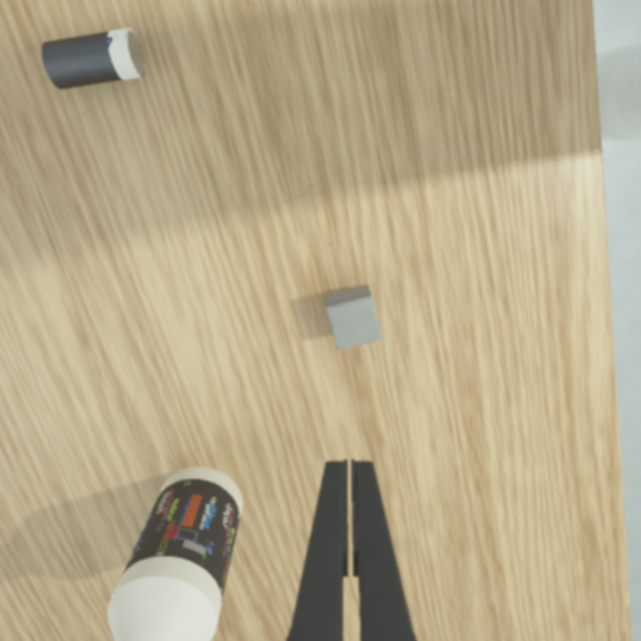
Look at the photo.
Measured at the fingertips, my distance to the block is 196 millimetres.
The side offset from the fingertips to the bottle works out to 99 millimetres left.
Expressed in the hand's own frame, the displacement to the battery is 145 millimetres left, 127 millimetres up and 198 millimetres forward.
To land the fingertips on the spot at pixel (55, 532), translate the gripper 237 millimetres left, 227 millimetres down and 212 millimetres forward.
